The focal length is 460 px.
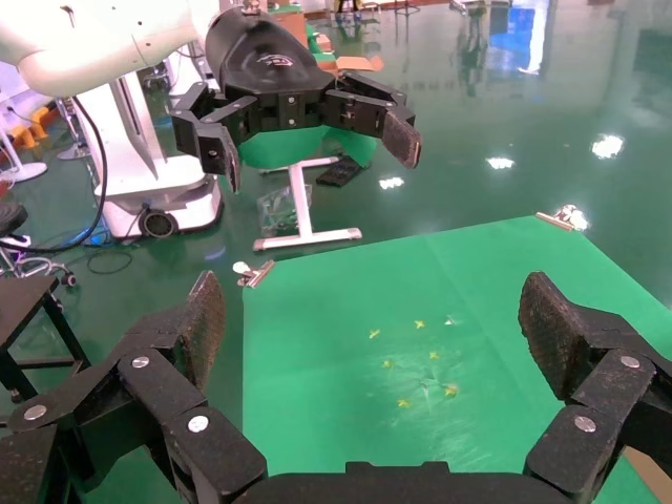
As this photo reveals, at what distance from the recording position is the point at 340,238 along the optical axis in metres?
2.147

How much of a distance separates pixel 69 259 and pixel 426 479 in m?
2.499

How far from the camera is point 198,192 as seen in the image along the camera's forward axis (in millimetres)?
2343

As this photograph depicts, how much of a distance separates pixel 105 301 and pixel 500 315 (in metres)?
1.772

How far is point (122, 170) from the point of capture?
216.2cm

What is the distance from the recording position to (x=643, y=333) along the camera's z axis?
0.597m

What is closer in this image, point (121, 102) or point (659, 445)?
point (659, 445)

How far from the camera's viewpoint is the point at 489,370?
561mm

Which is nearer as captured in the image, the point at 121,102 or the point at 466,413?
the point at 466,413

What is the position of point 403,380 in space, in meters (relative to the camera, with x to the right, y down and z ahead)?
(0.083, 0.157, 0.558)

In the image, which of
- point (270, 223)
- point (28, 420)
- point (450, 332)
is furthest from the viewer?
point (270, 223)

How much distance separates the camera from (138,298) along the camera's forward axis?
1944 millimetres

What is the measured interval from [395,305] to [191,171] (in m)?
1.926

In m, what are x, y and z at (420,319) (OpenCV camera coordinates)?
(0.120, 0.096, 0.646)

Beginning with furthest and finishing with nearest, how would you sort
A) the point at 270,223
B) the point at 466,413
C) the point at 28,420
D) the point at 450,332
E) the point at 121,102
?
1. the point at 270,223
2. the point at 121,102
3. the point at 450,332
4. the point at 466,413
5. the point at 28,420

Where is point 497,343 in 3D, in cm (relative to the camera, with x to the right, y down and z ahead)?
(21.2, 12.1, 59.9)

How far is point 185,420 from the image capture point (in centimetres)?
8.3

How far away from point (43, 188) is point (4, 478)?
3.431m

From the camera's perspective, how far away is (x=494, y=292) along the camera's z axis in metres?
0.686

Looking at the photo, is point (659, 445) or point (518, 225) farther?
point (518, 225)

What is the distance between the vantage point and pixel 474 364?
571 mm

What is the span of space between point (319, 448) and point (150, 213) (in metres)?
2.002

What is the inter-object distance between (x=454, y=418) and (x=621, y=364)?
17.68 inches
